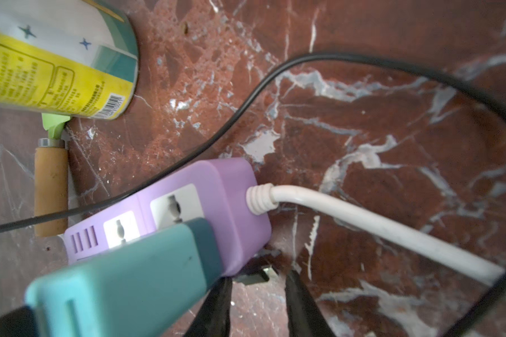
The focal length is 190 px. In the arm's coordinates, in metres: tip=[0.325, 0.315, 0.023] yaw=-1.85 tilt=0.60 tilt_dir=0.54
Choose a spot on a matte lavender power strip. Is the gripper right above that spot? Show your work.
Matte lavender power strip: pixel (213, 183)
Spot straight below the gripper: (266, 267)
Gap right in the image: about -0.012 m
Gap up in the image: about 0.045 m
Image right, in the arm's axes = (cos(yaw), sin(yaw)) = (cos(-1.85), sin(-1.85)) = (-0.276, -0.961)
Image up, in the arm's axes = (-sin(yaw), cos(yaw)) = (0.961, -0.276)
Move = gap right * image right + gap up * image up = -0.012 * (-0.276, -0.961) + 0.045 * (0.961, -0.276) = (0.047, -0.001) m
New position = tip + move = (0.325, 0.315) + (0.047, -0.001) = (0.372, 0.314) m
Distance to move = sqrt(0.047^2 + (-0.001)^2) = 0.047 m
Lined up (within 0.02 m)? 0.047 >= 0.02, so no
